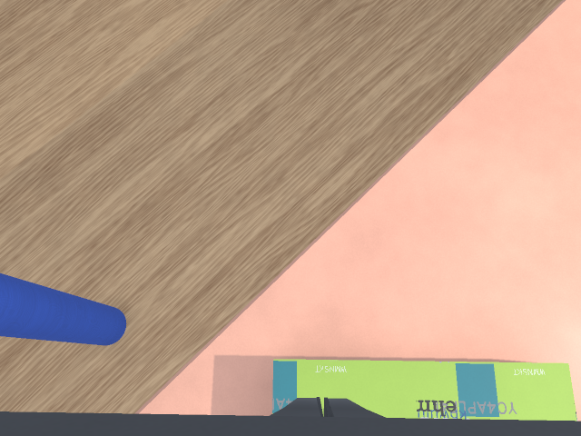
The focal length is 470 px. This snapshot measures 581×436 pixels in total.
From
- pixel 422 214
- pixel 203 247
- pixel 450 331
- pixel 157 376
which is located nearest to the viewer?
pixel 450 331

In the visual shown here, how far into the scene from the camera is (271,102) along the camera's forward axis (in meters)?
1.270

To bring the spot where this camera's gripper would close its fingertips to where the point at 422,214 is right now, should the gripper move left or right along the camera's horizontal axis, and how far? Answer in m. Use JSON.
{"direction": "right", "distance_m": 0.076}

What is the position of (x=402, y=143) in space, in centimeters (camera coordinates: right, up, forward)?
(29.5, 19.7, 122.5)

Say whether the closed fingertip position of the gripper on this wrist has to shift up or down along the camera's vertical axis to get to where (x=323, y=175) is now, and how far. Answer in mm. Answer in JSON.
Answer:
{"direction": "up", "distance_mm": 159}

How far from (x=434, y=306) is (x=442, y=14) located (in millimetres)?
1291

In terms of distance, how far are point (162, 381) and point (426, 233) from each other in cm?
93.0

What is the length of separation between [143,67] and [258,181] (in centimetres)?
47.8

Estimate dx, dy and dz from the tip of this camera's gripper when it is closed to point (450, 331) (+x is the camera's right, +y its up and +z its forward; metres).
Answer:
(0.086, -0.016, 0.151)

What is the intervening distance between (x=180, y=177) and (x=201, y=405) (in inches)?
39.24

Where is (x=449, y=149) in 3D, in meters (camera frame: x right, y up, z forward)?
(0.106, 0.045, 0.309)

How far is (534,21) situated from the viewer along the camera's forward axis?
132.9 cm

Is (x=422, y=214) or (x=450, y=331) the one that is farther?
(x=422, y=214)

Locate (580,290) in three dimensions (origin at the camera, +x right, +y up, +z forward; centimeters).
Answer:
(17.4, -4.3, 27.9)

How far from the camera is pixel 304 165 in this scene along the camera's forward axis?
1.212 m

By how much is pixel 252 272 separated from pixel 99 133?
22.37 inches

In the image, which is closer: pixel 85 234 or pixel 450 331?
pixel 450 331

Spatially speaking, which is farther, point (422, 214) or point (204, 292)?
point (204, 292)

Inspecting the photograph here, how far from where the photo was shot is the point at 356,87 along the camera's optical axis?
1278 millimetres

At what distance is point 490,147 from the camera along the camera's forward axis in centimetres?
30.8

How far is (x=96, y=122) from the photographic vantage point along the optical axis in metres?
1.264

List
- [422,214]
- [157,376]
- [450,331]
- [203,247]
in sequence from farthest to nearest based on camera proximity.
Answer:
1. [203,247]
2. [157,376]
3. [422,214]
4. [450,331]

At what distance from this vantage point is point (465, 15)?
1.340 meters

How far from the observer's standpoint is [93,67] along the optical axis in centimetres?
131.6

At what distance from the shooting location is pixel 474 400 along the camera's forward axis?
0.237 metres

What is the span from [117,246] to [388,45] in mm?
912

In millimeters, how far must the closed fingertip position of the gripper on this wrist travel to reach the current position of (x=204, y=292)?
1027
